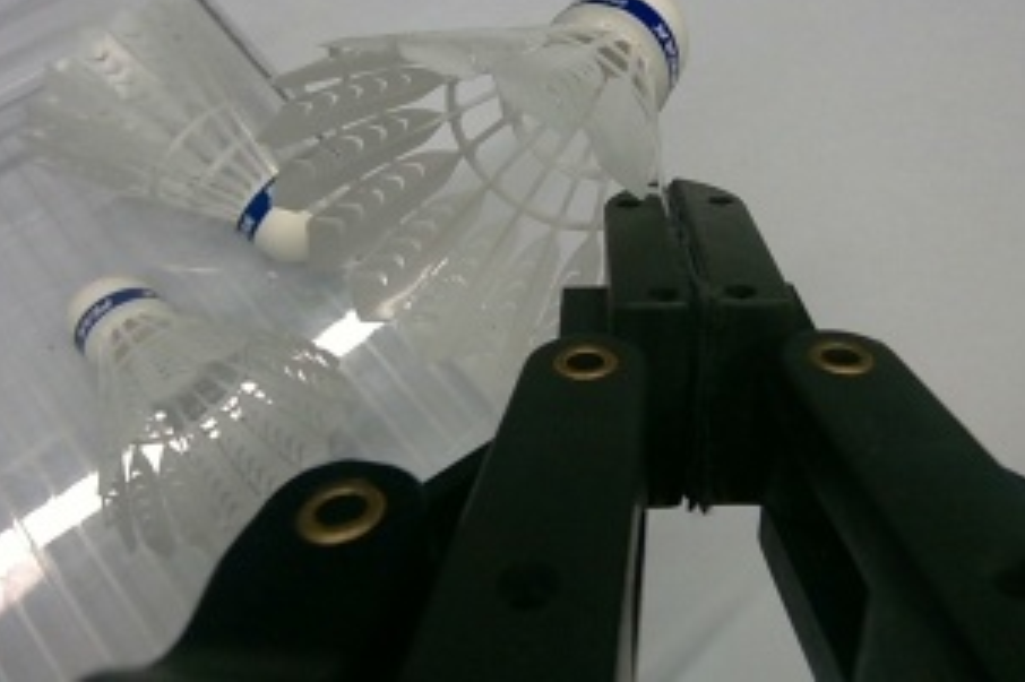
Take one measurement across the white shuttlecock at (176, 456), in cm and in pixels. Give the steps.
True size ≈ 6.5 cm
Edge pixels: (147, 543), (222, 325)
Apparent size = √((222 - 147)² + (543 - 325)²) = 231 px
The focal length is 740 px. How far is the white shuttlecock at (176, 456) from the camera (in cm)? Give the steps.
Depth = focal length · true size / apparent size = 740 · 6.5 / 231 = 20.8 cm
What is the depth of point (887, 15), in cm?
32.4
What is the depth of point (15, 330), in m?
0.23
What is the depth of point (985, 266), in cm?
27.8
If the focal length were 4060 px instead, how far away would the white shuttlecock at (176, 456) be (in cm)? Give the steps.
Depth = focal length · true size / apparent size = 4060 · 6.5 / 231 = 114.2 cm
